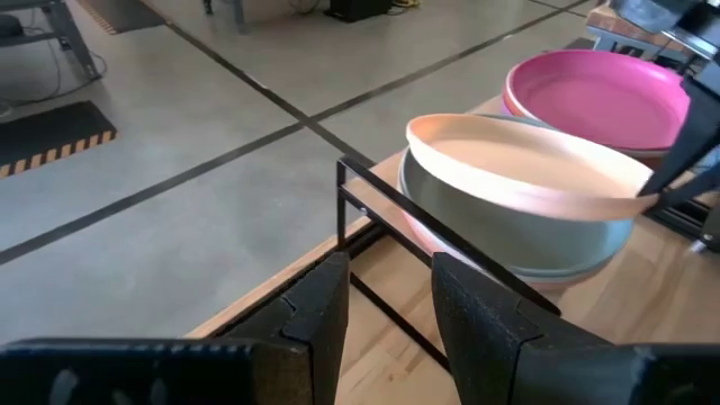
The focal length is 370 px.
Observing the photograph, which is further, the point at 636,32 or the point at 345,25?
the point at 345,25

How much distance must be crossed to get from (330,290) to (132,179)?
2.042m

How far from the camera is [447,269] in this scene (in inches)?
3.62

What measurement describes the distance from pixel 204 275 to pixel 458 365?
1489 millimetres

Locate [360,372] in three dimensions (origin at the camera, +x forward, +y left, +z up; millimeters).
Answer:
(363, 2, -167)

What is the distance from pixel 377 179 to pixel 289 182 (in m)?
1.579

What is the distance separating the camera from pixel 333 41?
318.8 cm

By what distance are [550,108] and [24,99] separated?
292.5cm

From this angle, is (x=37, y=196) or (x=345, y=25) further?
(x=345, y=25)

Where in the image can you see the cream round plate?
[529,169]

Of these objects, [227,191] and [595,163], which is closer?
[595,163]

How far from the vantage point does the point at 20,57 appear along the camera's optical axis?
8.255 ft

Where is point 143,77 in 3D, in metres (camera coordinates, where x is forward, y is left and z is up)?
(2.515, 1.525, 0.895)

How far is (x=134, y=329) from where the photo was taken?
4.059 feet

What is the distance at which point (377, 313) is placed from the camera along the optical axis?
0.410m

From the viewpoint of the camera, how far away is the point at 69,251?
1449 mm

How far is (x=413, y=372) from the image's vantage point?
36.7 cm

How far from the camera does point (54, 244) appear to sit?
1.467 meters
